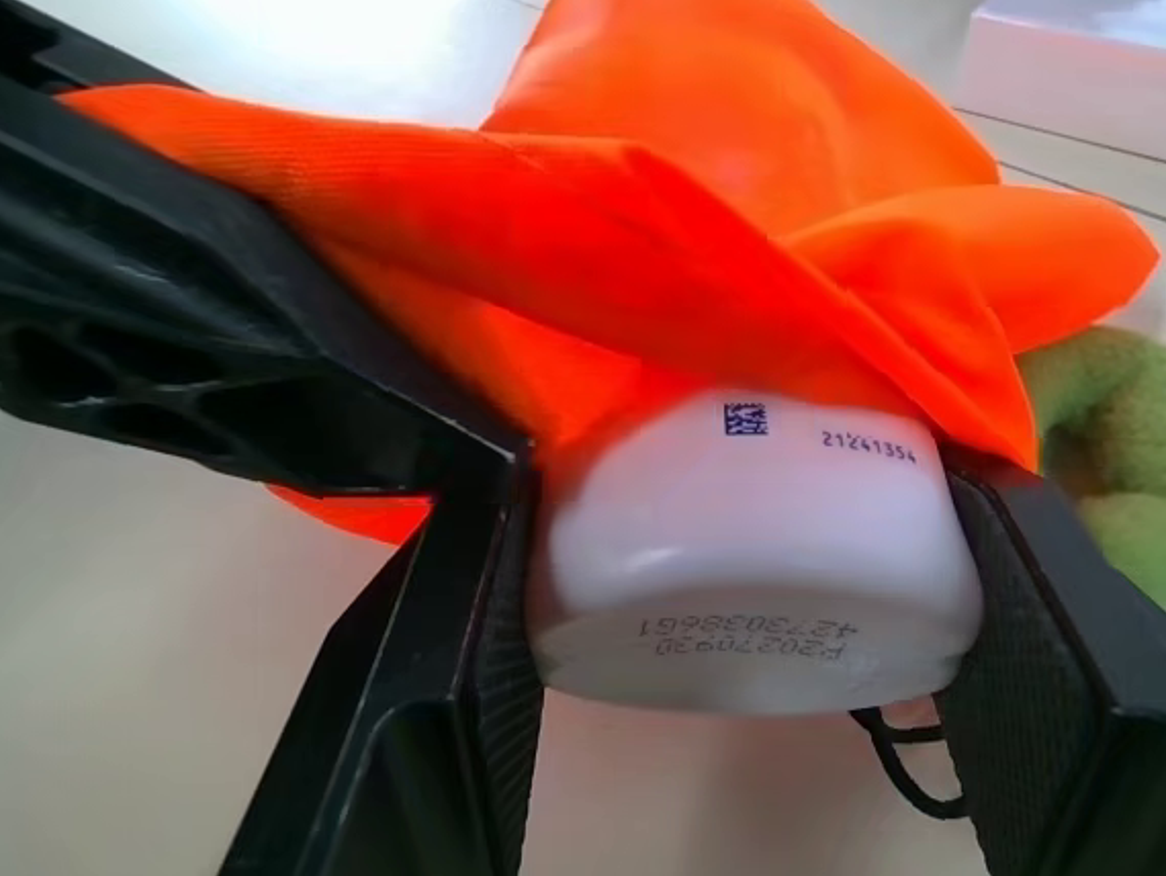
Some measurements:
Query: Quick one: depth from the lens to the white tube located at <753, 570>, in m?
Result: 0.067 m.
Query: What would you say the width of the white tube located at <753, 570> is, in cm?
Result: 4.0 cm.
